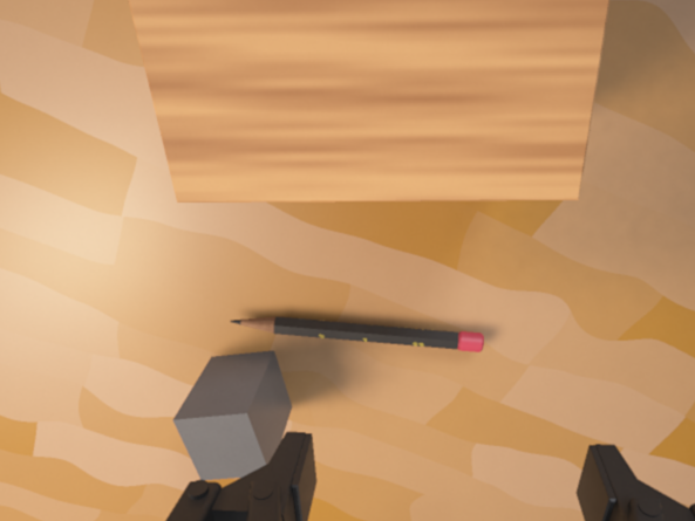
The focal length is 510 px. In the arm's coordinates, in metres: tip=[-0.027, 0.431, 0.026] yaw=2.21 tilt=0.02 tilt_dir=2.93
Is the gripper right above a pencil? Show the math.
Pencil: at (367, 333)
Where the gripper would land: (437, 309)
Error right in the picture ≈ -0.030 m
Error up in the picture ≈ -0.008 m
Picture right, in the arm's axes = (cos(yaw), sin(yaw)) = (cos(2.21), sin(2.21)) = (-0.597, 0.803)
Picture up, in the arm's axes = (-sin(yaw), cos(yaw)) = (-0.803, -0.597)
Move = error right * picture right + error up * picture up = -0.030 * (-0.597, 0.803) + (-0.008) * (-0.803, -0.597) = (0.024, -0.019) m
Goal = tip + move = (-0.027, 0.431) + (0.024, -0.019) = (-0.003, 0.412) m
Distance to move = sqrt(0.024^2 + (-0.019)^2) = 0.031 m
Lined up (within 0.02 m)? 0.031 >= 0.02, so no
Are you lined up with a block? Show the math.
Block: at (234, 415)
Where the gripper would land: (437, 309)
Error right in the picture ≈ -0.076 m
Error up in the picture ≈ -0.024 m
Picture right, in the arm's axes = (cos(yaw), sin(yaw)) = (cos(2.21), sin(2.21)) = (-0.597, 0.803)
Picture up, in the arm's axes = (-sin(yaw), cos(yaw)) = (-0.803, -0.597)
Move = error right * picture right + error up * picture up = -0.076 * (-0.597, 0.803) + (-0.024) * (-0.803, -0.597) = (0.065, -0.047) m
Goal = tip + move = (-0.027, 0.431) + (0.065, -0.047) = (0.038, 0.384) m
Distance to move = sqrt(0.065^2 + (-0.047)^2) = 0.080 m
Lined up (within 0.02 m)? 0.080 >= 0.02, so no
